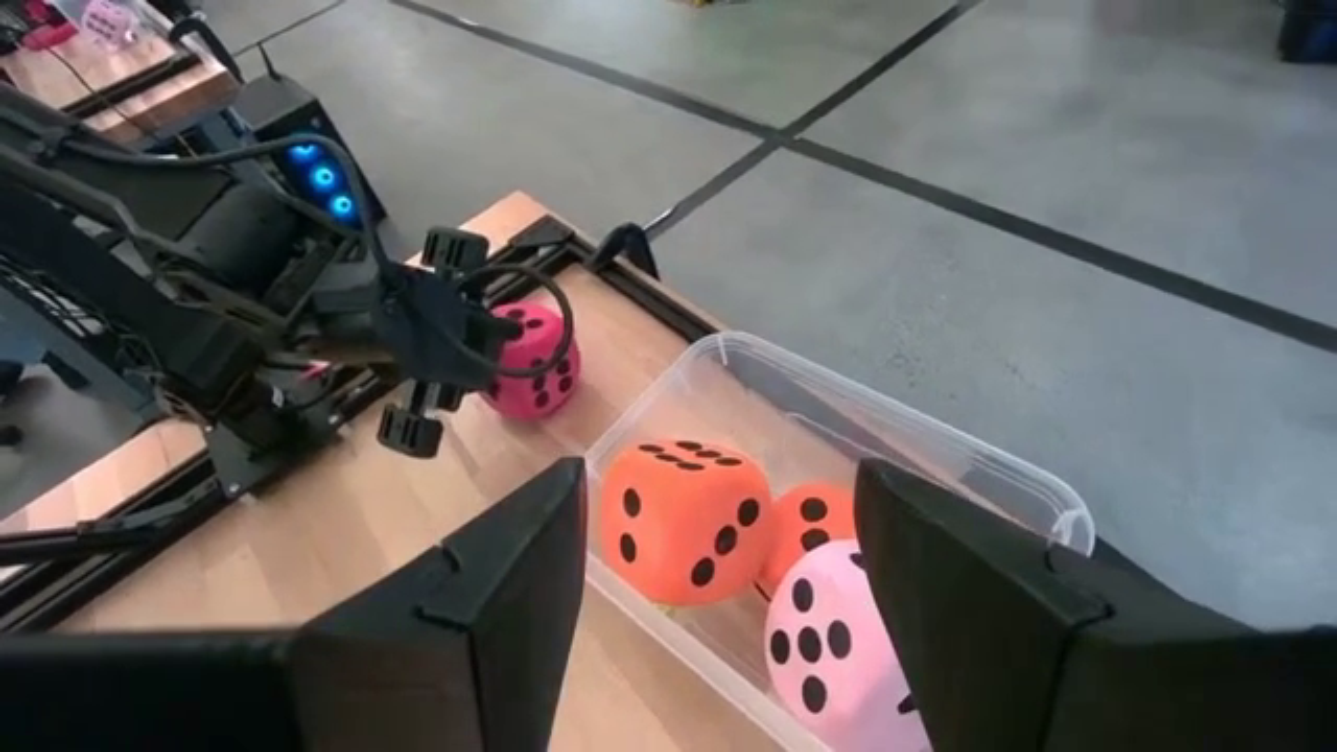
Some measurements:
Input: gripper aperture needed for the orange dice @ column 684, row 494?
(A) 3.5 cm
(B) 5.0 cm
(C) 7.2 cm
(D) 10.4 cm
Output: (D)
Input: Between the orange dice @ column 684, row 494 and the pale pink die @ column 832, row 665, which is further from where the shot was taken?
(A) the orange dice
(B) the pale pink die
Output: (A)
